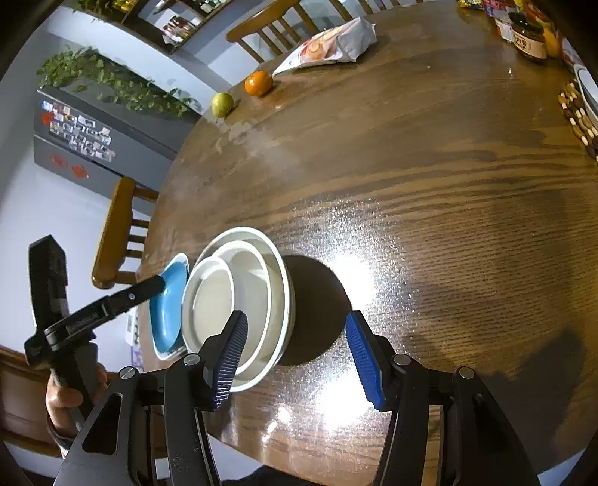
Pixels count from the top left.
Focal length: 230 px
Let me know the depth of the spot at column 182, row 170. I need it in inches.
20.8 in, roughly.
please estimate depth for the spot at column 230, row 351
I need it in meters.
I'd estimate 0.090 m.
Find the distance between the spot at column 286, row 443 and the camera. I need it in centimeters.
Somewhere near 16.8 cm.
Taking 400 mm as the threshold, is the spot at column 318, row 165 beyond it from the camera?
no
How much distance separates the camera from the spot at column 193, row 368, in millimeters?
About 70 mm.
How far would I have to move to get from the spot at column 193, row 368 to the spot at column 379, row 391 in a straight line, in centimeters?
approx 6.7 cm
